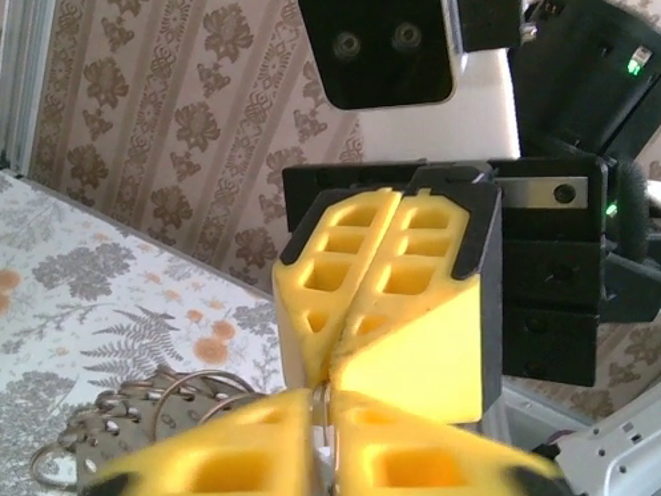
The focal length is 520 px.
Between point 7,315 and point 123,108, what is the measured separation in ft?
1.08

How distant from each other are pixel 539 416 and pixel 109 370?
0.58m

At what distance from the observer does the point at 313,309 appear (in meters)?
0.12

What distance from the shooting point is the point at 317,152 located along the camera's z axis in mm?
692

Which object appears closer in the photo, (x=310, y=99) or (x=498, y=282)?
(x=498, y=282)

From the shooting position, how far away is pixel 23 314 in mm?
532

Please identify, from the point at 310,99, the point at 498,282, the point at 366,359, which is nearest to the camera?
the point at 366,359

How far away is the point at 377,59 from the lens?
150 mm

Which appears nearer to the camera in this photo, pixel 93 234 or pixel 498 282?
pixel 498 282

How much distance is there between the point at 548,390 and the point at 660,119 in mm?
672

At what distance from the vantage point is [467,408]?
11.3 cm

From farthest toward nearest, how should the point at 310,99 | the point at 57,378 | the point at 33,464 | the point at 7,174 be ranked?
the point at 7,174 → the point at 310,99 → the point at 57,378 → the point at 33,464

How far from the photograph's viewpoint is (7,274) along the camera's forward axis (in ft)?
1.85

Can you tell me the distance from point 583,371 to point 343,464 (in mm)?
117

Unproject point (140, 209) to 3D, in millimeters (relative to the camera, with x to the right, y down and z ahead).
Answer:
(-293, -59, 784)

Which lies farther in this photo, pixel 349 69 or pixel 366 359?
pixel 349 69

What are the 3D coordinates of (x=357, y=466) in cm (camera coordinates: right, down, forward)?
(0.3, 2.8, 6.7)

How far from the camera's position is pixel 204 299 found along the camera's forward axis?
0.67 m

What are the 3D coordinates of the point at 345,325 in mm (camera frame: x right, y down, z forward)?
(3, 16, 109)

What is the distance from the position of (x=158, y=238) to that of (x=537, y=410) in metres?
0.62

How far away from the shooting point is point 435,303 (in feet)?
0.35

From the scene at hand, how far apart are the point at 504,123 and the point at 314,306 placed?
89 millimetres

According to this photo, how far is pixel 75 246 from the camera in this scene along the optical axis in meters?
0.65
